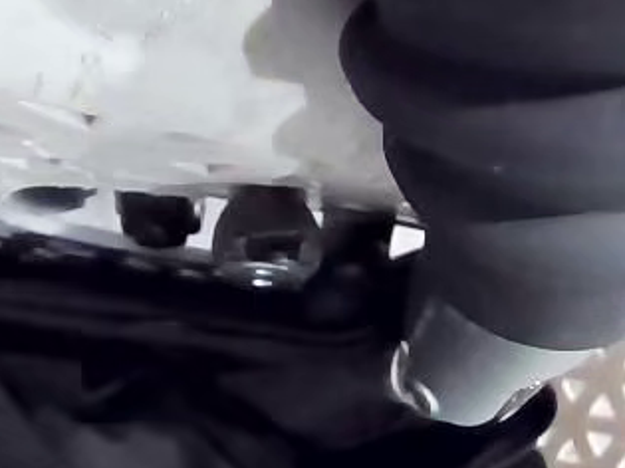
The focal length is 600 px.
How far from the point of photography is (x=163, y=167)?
91 mm

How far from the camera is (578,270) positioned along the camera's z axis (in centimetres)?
6.8

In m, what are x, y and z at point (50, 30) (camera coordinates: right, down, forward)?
(-0.028, -0.021, 0.062)

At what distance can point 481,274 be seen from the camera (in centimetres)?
7.5

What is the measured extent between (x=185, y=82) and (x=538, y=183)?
0.040m

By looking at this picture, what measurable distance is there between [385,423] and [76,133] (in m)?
0.089

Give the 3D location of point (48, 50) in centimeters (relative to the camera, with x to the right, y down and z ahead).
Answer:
(-2.9, -2.0, 6.4)

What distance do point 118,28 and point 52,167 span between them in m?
0.034

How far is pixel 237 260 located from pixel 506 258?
45 mm

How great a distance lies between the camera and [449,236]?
0.074 m

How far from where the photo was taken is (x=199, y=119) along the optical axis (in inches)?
3.07

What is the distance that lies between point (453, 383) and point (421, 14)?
0.063 metres

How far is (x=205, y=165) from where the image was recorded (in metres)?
0.090

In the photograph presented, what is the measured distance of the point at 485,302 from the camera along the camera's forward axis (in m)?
0.079

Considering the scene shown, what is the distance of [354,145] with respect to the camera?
0.088m

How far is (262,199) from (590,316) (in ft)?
0.160

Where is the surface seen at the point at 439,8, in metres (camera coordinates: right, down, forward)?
(0.010, -0.018, 0.051)

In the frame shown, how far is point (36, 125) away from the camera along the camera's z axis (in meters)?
0.077
